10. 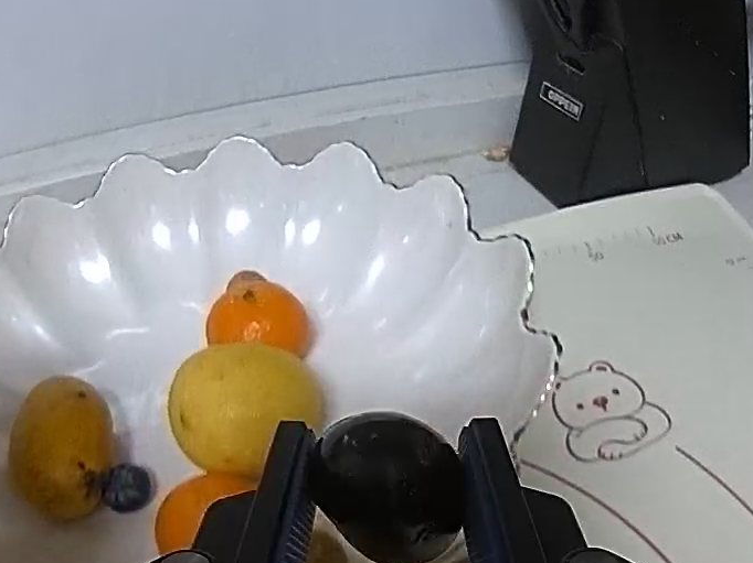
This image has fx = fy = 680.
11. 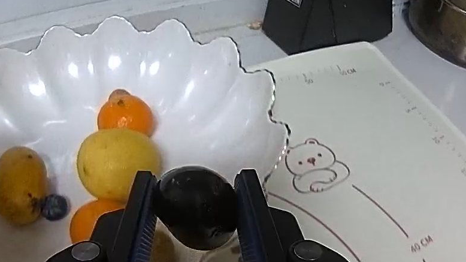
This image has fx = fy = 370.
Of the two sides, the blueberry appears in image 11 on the left.
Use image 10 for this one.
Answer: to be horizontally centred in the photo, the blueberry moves right.
